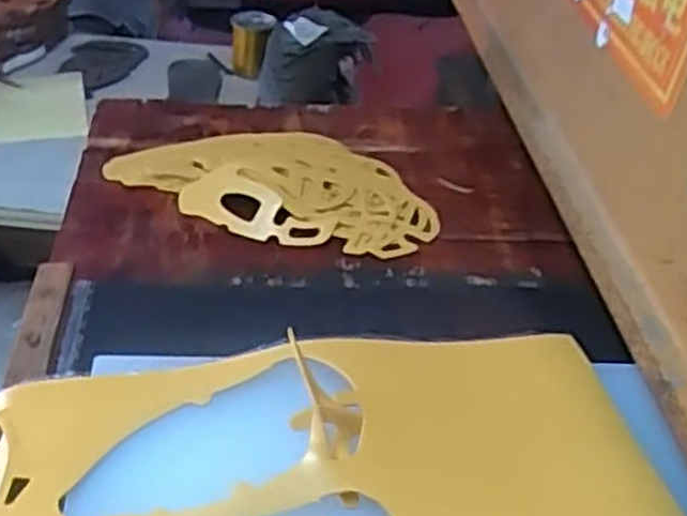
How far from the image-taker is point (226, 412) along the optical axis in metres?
0.624

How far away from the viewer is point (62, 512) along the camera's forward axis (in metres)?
0.528

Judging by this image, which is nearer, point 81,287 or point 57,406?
point 57,406

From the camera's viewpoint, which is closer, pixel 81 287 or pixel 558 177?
pixel 81 287

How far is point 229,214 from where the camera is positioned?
86.9 cm

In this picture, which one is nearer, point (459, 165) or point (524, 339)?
point (524, 339)

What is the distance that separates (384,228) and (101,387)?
0.352 m

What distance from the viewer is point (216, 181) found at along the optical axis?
35.15 inches

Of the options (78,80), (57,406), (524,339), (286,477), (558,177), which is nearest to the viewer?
(286,477)

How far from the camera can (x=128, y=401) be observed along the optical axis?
0.631 meters

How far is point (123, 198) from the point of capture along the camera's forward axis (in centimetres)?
90.1

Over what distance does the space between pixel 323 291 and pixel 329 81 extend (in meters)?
0.520

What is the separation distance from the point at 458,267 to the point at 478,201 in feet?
0.376

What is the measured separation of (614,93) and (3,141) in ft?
2.837

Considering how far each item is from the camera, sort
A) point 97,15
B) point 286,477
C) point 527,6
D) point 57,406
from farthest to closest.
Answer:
point 97,15 > point 527,6 > point 57,406 > point 286,477

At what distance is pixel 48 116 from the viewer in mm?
1277

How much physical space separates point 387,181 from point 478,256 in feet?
0.432

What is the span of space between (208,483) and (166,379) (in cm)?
12.1

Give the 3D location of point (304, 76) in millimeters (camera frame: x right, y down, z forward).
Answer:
(-57, -256, 1197)

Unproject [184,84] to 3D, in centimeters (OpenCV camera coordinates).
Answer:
(-27.5, -29.9, 143.6)

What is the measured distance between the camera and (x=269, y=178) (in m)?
0.888

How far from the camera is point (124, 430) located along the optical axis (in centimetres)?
60.6

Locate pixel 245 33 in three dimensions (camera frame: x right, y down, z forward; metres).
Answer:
(-0.161, -0.364, 1.368)
